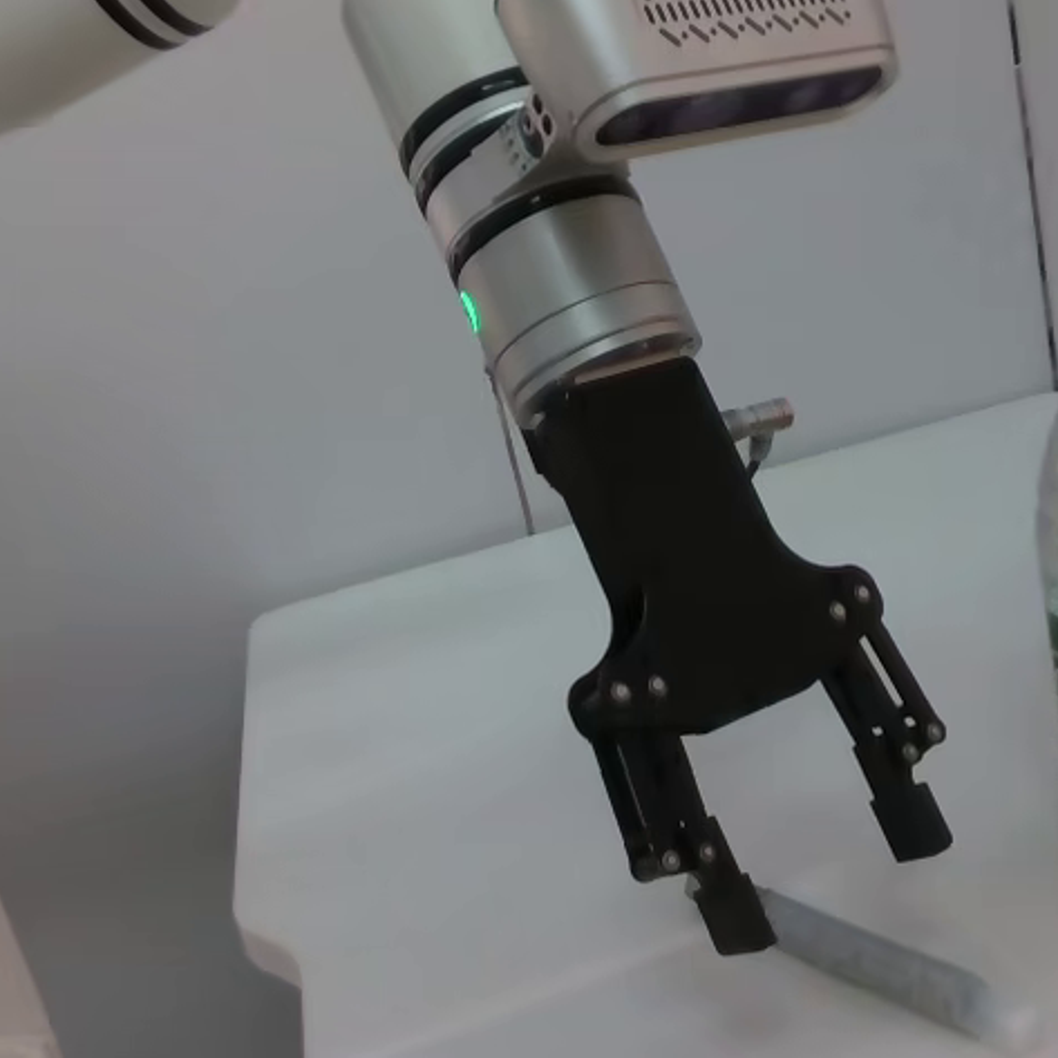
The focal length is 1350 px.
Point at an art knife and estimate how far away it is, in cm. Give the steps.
Position in the image: (882, 960)
Endpoints: (881, 997), (905, 944)
Span in the image = √((905 − 881)² + (997 − 944)²) = 58 px
Real span ≈ 1.6 cm
Distance from the camera = focal length × real span / span in the image = 1350 × 1.6 / 58 = 37.2 cm
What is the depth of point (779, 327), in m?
0.940
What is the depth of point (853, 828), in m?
0.478
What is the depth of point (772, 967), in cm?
41.1
